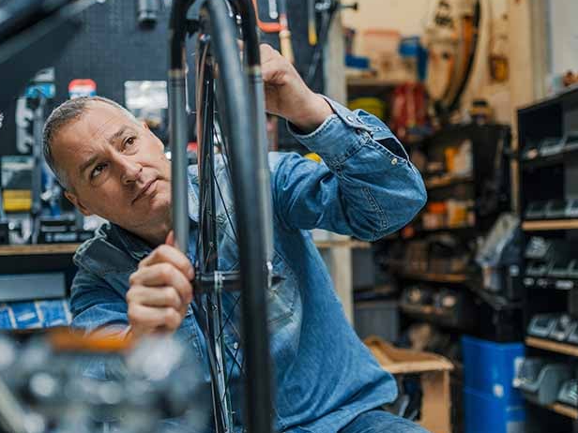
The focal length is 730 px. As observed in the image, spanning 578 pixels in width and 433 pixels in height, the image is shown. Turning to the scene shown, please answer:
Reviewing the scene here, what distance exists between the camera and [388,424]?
1.31 meters

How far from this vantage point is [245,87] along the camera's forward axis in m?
0.85

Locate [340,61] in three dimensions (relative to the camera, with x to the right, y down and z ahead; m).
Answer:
(0.20, -0.62, 2.94)

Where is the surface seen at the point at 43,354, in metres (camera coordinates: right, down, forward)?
(-0.21, 0.12, 0.63)

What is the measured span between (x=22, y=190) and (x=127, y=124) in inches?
58.0

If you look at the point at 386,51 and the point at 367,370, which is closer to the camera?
the point at 367,370

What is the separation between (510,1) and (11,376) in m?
4.20

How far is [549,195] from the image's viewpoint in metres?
3.61

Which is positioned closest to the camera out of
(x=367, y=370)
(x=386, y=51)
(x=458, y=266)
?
(x=367, y=370)

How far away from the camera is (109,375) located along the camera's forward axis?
104 centimetres

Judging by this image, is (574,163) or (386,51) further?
(386,51)

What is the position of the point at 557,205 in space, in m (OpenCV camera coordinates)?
(1.20, -0.05, 3.31)

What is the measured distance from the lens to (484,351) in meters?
3.63

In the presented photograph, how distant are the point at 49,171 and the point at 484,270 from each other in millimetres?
2356

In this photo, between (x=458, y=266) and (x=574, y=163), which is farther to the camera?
(x=458, y=266)

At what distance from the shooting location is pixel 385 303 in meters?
4.35

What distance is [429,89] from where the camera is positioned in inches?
228

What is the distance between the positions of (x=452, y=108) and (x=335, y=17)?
2645 millimetres

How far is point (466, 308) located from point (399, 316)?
137cm

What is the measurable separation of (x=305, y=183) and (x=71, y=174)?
0.44 m

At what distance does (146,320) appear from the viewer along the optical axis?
0.84 meters

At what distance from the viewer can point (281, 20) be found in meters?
2.76

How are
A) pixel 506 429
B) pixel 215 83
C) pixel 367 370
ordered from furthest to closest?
pixel 506 429
pixel 367 370
pixel 215 83
